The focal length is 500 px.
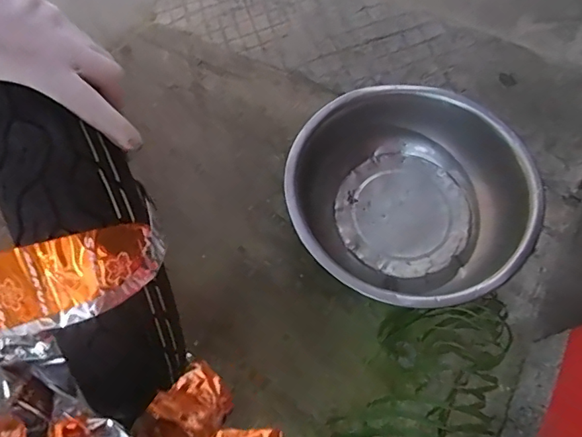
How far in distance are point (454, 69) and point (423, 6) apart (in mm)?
267

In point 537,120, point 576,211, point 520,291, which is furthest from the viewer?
point 537,120

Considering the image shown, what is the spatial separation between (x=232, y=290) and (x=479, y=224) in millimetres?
408

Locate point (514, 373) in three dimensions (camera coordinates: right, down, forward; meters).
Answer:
(0.327, 0.226, 0.728)

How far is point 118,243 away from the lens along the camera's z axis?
1.196 ft

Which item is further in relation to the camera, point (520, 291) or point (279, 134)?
point (279, 134)

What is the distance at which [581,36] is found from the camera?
3.488 ft

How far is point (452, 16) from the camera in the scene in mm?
1101

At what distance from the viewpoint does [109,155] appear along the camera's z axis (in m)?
0.38

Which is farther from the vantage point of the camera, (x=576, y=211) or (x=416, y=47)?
(x=416, y=47)

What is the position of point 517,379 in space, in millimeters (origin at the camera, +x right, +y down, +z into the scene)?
(321, 227, 703)

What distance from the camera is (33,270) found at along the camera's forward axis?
1.143 feet

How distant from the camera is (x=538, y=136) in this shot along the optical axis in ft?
3.06

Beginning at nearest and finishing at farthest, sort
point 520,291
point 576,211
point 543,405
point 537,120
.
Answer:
point 543,405, point 520,291, point 576,211, point 537,120

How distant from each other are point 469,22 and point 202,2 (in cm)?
60.8

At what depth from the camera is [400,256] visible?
769 mm

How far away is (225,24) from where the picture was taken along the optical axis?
1.11 metres

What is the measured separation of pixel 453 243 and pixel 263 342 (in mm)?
336

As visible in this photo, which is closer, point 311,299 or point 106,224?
point 106,224

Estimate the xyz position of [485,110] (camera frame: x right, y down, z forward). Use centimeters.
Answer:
(30.7, -17.1, 78.3)

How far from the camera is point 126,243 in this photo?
0.37m

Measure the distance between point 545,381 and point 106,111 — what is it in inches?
24.34

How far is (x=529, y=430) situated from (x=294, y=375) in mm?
308
